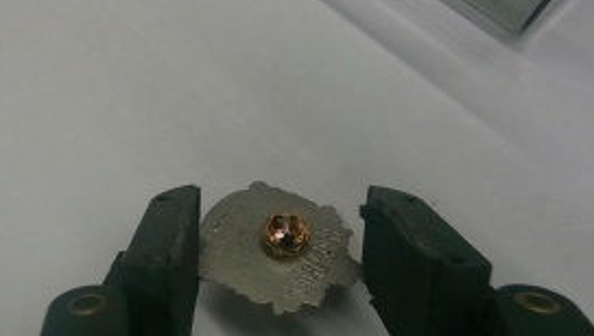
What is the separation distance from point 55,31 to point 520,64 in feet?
0.464

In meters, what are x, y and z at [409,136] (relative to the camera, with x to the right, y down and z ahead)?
(0.031, -0.009, 0.137)

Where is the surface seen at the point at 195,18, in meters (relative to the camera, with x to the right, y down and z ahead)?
(-0.032, -0.047, 0.149)

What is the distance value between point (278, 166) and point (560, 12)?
99mm

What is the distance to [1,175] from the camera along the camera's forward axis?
125 millimetres

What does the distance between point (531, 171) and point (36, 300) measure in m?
0.135

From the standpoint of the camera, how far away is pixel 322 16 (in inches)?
5.97

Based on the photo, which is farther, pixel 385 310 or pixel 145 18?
pixel 145 18

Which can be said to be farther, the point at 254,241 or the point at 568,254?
the point at 568,254

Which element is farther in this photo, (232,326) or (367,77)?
(367,77)

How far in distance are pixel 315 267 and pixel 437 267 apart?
0.080ft

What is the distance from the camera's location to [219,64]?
14.3 cm

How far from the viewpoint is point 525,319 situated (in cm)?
6.7

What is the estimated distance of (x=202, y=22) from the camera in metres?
0.149

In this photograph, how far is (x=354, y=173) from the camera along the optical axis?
0.132 m

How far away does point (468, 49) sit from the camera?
0.490ft

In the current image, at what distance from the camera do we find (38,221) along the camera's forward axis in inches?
4.77

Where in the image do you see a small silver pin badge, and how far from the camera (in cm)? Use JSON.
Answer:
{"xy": [280, 245], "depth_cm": 9.2}
